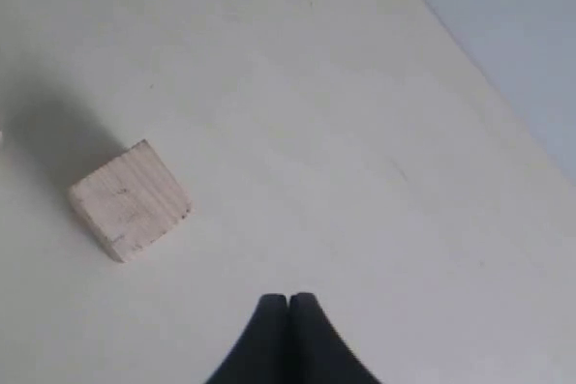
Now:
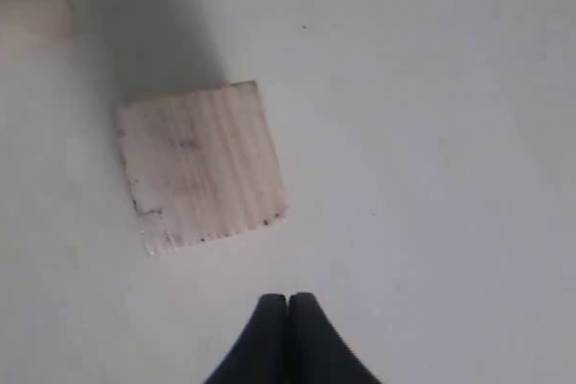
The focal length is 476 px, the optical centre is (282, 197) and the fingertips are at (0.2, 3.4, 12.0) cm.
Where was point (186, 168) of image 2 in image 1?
[126, 205]
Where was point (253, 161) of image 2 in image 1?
[162, 185]
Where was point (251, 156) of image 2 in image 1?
[159, 183]
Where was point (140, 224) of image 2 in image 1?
[112, 249]
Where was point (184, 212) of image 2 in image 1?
[136, 230]
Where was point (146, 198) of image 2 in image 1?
[111, 232]
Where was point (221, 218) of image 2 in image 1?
[158, 225]
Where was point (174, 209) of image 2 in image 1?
[130, 231]
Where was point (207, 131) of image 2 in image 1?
[129, 179]
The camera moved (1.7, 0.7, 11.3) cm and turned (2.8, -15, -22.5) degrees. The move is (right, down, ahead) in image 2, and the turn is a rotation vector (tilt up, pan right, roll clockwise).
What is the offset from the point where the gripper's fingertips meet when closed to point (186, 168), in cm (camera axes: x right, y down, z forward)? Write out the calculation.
Match in image 1: (126, 205)
Lens distortion: small
With the camera's turn undone = (126, 205) rotated by (-2.8, 15, 22.5) degrees = (257, 193)
Shift in x = 257 − 186 = 71 px
Pixels from centre = 257 − 282 = -25 px
Depth = (focal length × move right − pixels from centre × move ahead) ÷ shift = (476 × 1.7 − (-25) × 11.3) ÷ 71 = (809.2 − (-282.5)) ÷ 71 = 1091.7 ÷ 71 = 15.4 cm
Right of the camera = (x − centre x) × depth ÷ focal length = (186 − 282) × 15.4 ÷ 476 = -3.1 cm
Down from the camera = (y − centre y) × depth ÷ focal length = (168 − 197) × 15.4 ÷ 476 = -0.9 cm
Offset = (right, down, depth) − fingertips = (-3.1, -0.9, 15.4) − (0.2, 3.4, 12.0) = (-3.3, -4.3, 3.4) cm
Would the fingertips close on that exact spot? no
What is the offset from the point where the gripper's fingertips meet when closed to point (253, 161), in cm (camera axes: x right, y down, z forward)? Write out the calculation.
Match in image 1: (162, 185)
Lens distortion: small
With the camera's turn undone = (162, 185) rotated by (-2.8, 15, 22.5) degrees = (295, 188)
Shift in x = 295 − 253 = 42 px
Pixels from centre = 295 − 282 = 13 px
Depth = (focal length × move right − pixels from centre × move ahead) ÷ shift = (476 × 1.7 − 13 × 11.3) ÷ 42 = (809.2 − 146.9) ÷ 42 = 662.3 ÷ 42 = 15.8 cm
Right of the camera = (x − centre x) × depth ÷ focal length = (253 − 282) × 15.8 ÷ 476 = -1.0 cm
Down from the camera = (y − centre y) × depth ÷ focal length = (161 − 197) × 15.8 ÷ 476 = -1.2 cm
Offset = (right, down, depth) − fingertips = (-1.0, -1.2, 15.8) − (0.2, 3.4, 12.0) = (-1.2, -4.6, 3.8) cm
Would the fingertips close on that exact spot? no
